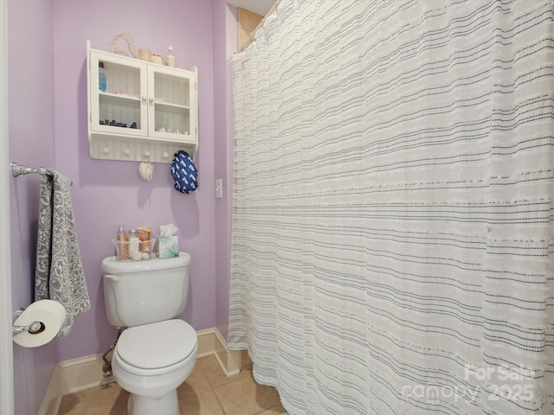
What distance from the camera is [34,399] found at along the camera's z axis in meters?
1.00

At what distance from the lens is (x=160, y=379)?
1.02 m

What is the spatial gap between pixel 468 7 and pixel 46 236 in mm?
1524

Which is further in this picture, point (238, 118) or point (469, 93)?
point (238, 118)

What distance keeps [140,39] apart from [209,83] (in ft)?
1.57

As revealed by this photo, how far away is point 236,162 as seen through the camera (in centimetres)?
152

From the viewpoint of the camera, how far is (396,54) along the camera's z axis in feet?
2.11

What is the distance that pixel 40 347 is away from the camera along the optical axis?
1.09 m

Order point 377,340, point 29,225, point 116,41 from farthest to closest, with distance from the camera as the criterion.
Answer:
point 116,41 → point 29,225 → point 377,340

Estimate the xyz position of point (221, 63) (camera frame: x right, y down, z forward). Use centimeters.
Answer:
(-37, -96, 167)

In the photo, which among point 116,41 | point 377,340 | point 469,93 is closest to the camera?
point 469,93

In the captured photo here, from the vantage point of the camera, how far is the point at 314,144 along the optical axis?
3.12 feet

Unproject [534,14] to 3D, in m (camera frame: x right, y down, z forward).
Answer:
(0.43, -0.33, 0.42)

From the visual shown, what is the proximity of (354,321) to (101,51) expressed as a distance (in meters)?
1.81

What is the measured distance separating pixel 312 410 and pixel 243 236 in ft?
2.85

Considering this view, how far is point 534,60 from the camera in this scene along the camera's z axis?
42 centimetres

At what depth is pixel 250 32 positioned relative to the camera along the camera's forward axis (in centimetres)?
165

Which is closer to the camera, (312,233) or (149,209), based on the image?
(312,233)

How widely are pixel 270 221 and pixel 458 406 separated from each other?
2.92ft

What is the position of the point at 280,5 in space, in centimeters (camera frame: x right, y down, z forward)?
(1, -91, 113)

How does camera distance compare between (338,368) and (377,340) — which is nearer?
(377,340)

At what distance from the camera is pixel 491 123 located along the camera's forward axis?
0.48 meters

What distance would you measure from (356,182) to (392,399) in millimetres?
592
